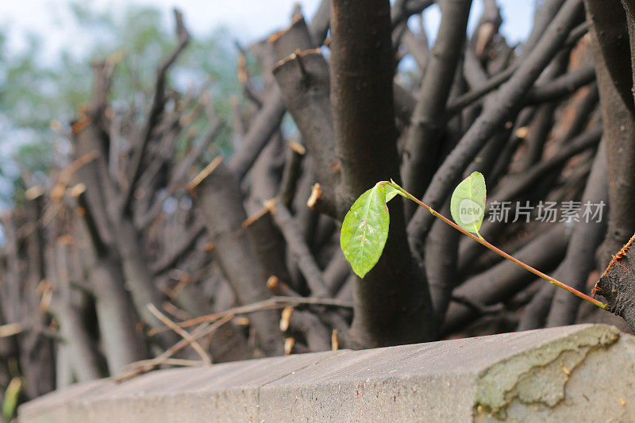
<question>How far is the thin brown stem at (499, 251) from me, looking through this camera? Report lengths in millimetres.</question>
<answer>451 mm</answer>
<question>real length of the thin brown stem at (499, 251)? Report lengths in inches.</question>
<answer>4.9 in</answer>
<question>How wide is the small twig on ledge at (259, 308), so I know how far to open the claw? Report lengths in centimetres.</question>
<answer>0.7 cm</answer>
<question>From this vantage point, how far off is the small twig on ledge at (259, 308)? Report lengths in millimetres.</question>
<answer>724 mm</answer>
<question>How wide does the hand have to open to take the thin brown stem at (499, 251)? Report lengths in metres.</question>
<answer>0.002 m</answer>
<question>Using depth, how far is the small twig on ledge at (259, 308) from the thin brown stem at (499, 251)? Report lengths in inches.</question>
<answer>12.3 in</answer>
